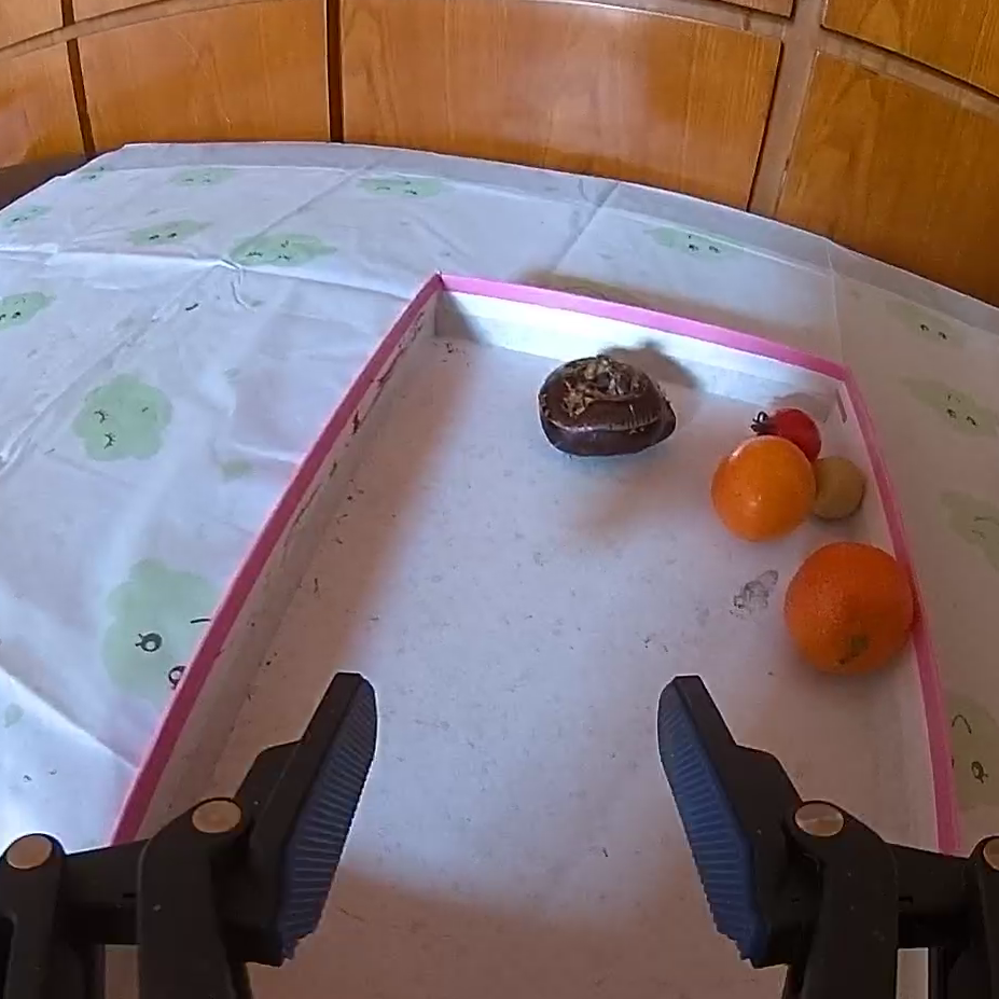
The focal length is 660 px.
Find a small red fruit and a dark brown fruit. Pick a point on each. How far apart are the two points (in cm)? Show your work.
Small red fruit: at (791, 426), depth ~ 23.3 cm
Dark brown fruit: at (600, 406), depth ~ 22.6 cm
Gap across the image ~ 7.5 cm
Depth gap = 23.3 - 22.6 = 0.7 cm
Straight-line distance = sqrt(gap across the image**2 + depth gap**2) = sqrt(7.5**2 + 0.7**2) = 7.5 cm
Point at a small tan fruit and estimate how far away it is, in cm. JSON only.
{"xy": [840, 479], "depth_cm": 21.9}
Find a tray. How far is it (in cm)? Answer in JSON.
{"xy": [516, 975], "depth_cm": 12.4}
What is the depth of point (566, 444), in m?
0.230
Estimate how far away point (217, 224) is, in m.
0.378
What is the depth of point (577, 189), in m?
0.438
